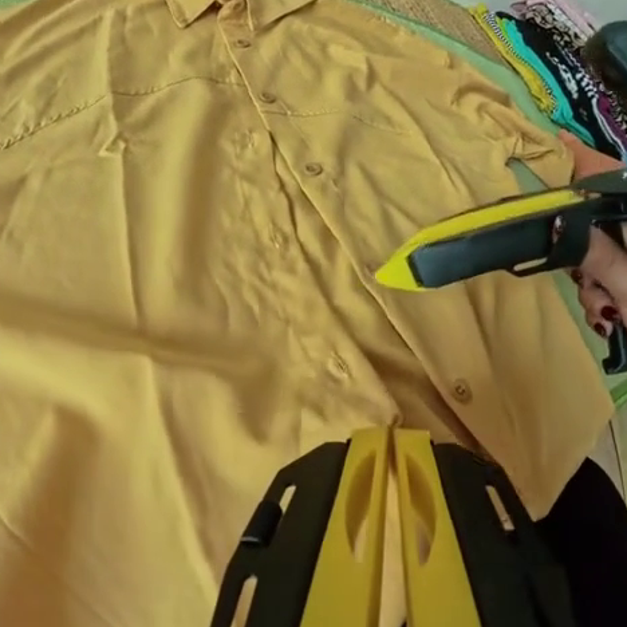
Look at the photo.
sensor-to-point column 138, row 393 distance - 0.185 metres
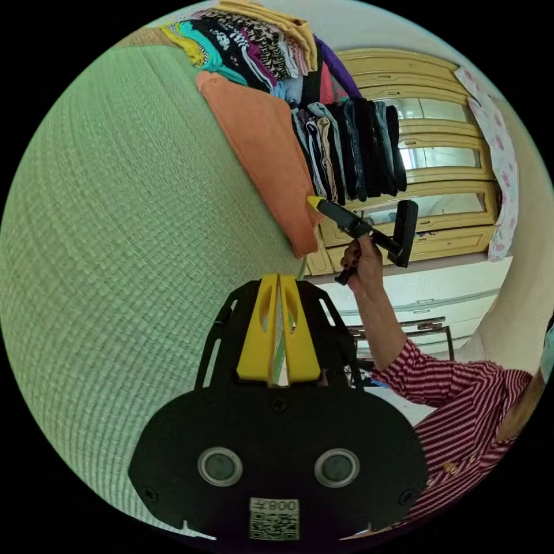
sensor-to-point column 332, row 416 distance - 0.042 metres
